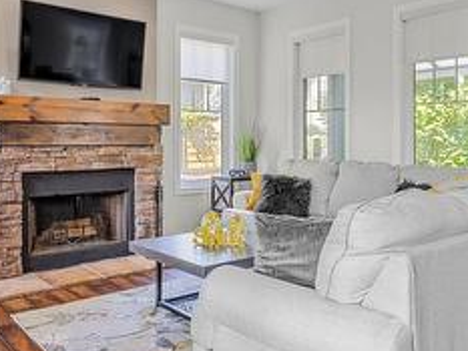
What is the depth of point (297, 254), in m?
1.960
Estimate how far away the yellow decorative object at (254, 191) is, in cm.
459.6
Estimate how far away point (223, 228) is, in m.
3.289
